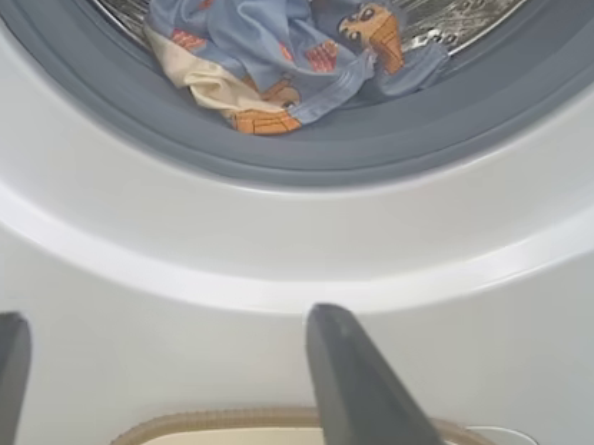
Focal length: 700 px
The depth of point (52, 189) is 346 mm.
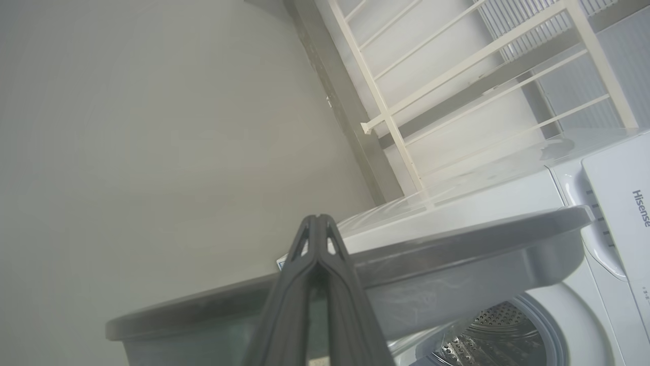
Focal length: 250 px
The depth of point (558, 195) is 323 mm.
